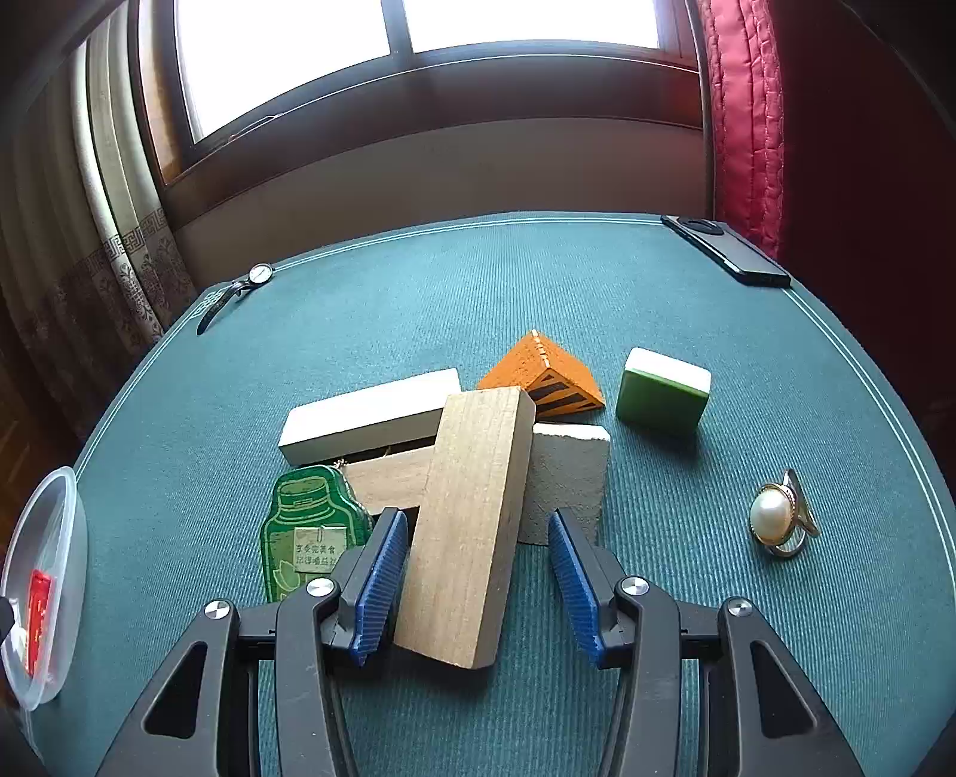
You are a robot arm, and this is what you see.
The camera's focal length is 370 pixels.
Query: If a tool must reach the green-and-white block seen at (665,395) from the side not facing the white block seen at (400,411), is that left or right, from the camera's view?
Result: Right.
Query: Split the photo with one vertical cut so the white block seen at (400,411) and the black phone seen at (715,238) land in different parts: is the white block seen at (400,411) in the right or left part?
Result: Left.
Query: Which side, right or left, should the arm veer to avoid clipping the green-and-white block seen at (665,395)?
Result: Left.
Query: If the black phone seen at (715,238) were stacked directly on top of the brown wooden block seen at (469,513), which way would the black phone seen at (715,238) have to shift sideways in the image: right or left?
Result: Left.
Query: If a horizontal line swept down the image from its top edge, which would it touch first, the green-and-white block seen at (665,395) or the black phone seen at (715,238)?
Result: The black phone.
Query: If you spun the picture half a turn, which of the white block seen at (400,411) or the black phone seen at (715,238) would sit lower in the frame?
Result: The black phone.
